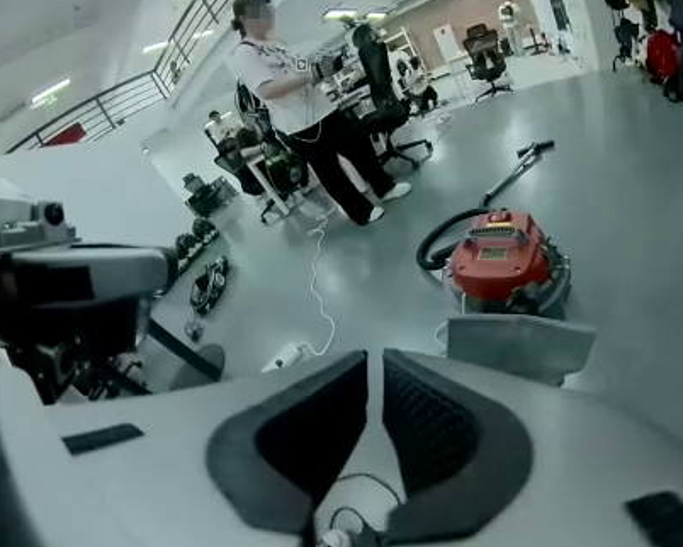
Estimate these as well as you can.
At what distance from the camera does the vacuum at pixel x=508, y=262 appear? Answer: 0.48 m
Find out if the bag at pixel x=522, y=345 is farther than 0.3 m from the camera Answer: Yes
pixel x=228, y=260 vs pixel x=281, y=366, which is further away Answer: Pixel x=228, y=260
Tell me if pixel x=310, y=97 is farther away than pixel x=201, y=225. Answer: No
